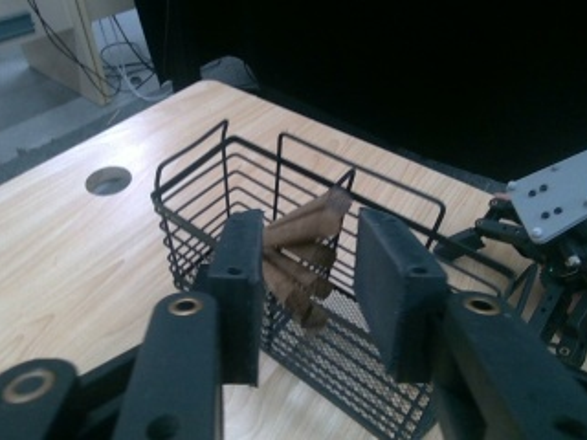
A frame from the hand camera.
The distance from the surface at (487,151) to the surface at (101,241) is 42.8in.
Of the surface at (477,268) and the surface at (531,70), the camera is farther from the surface at (531,70).
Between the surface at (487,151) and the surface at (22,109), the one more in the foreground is the surface at (487,151).
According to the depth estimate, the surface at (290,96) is 58.7in from the camera.
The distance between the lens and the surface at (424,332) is 3.1in.
